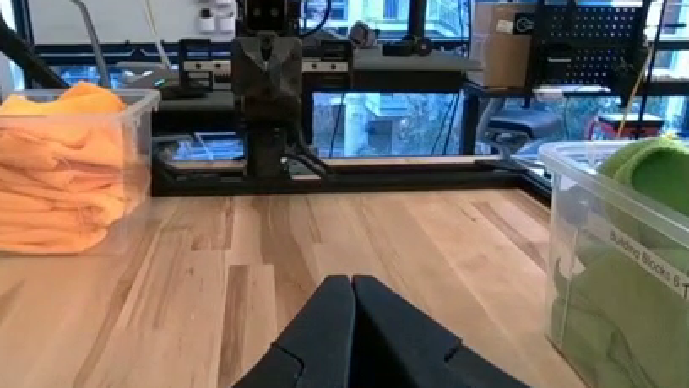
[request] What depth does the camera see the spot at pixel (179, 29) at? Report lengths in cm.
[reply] approximately 312.6 cm
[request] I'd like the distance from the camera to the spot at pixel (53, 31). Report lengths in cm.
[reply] approximately 307.2 cm
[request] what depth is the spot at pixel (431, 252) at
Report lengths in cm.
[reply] approximately 59.4 cm
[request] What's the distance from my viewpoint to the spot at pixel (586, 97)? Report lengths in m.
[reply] approximately 2.414 m
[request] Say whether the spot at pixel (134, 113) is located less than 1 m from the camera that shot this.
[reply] yes
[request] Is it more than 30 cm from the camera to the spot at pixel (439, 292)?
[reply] yes
